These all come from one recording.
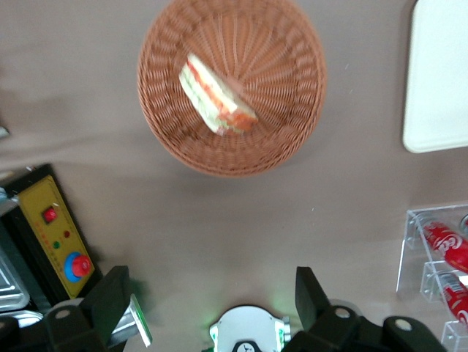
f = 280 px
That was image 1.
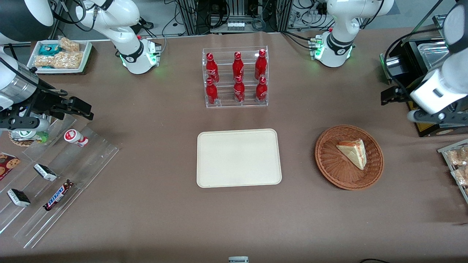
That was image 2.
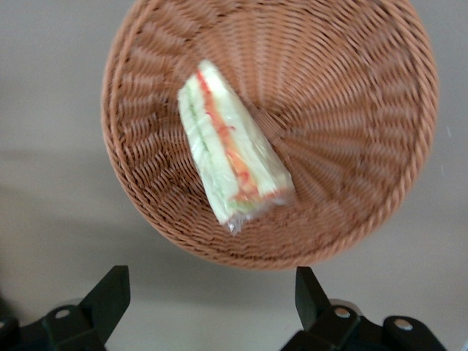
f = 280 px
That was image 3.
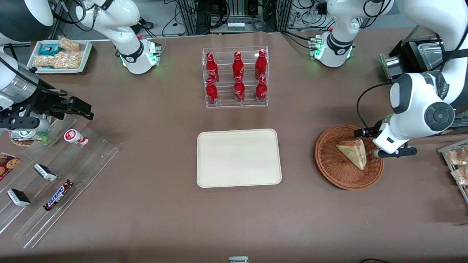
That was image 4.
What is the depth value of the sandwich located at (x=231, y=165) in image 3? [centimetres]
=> about 21 centimeters
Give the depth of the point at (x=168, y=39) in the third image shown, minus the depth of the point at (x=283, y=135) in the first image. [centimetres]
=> -24 centimeters
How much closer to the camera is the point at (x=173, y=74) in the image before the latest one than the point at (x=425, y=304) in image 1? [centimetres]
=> 40 centimeters
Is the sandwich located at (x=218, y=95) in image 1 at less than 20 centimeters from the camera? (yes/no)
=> no
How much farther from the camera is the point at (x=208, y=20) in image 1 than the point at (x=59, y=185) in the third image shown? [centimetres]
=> 10 centimeters
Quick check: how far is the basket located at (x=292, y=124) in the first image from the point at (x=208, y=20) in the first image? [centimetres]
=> about 21 centimeters
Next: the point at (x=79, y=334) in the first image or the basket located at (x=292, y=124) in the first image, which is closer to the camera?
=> the point at (x=79, y=334) in the first image
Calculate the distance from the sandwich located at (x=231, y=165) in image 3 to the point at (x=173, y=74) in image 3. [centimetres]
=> about 13 centimeters
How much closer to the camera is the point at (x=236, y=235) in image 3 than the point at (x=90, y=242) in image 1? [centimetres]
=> 30 centimeters
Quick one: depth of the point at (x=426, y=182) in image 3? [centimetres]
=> about 32 centimeters
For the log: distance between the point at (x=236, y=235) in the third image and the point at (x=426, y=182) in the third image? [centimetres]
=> about 22 centimeters
